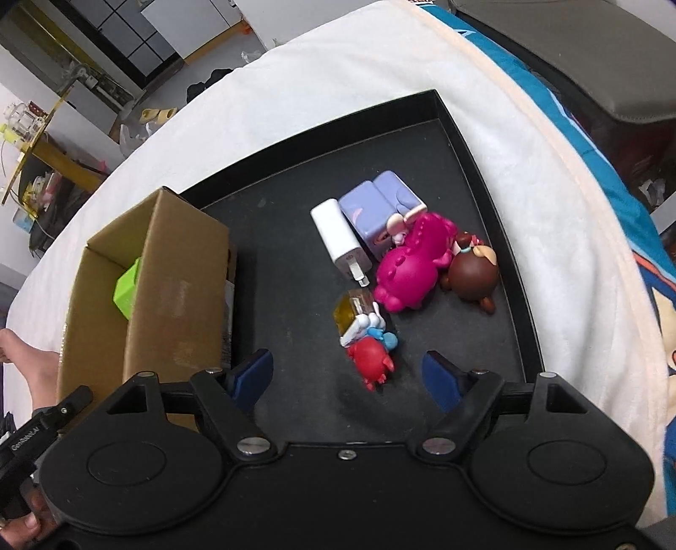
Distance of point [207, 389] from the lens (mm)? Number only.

79

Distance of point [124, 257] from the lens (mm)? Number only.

260

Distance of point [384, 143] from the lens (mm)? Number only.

265

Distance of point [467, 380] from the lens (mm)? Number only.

92

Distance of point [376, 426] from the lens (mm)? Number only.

186

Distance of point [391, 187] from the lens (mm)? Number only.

197

